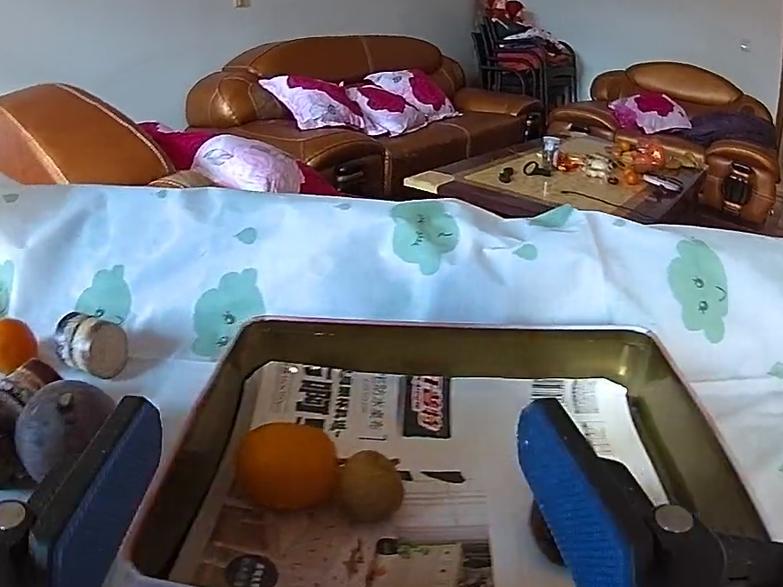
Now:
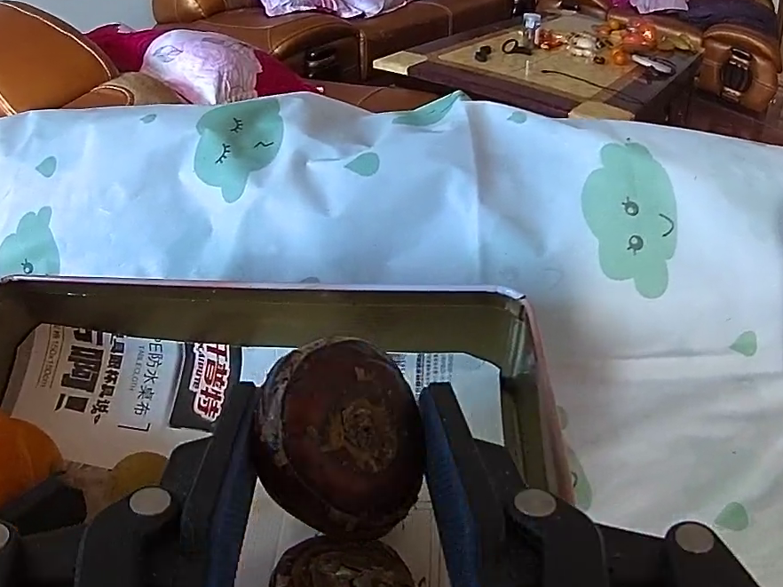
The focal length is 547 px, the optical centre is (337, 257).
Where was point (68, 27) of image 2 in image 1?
[126, 119]
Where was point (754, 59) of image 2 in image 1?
[753, 173]
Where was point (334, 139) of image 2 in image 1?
[496, 234]
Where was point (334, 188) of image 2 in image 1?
[506, 268]
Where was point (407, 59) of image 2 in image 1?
[436, 179]
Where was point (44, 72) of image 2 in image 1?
[105, 158]
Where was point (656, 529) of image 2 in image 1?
[744, 476]
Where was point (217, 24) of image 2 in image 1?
[253, 133]
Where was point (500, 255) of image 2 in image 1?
[620, 315]
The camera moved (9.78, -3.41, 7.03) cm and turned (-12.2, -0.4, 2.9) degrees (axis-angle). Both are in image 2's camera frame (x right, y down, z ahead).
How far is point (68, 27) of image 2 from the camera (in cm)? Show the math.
In image 1: (126, 119)
Lens distortion: too large to triangulate
Depth by eye ~ 109.8 cm
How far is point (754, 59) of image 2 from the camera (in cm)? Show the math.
In image 1: (753, 173)
Lens distortion: too large to triangulate
Depth by eye ~ 215.7 cm
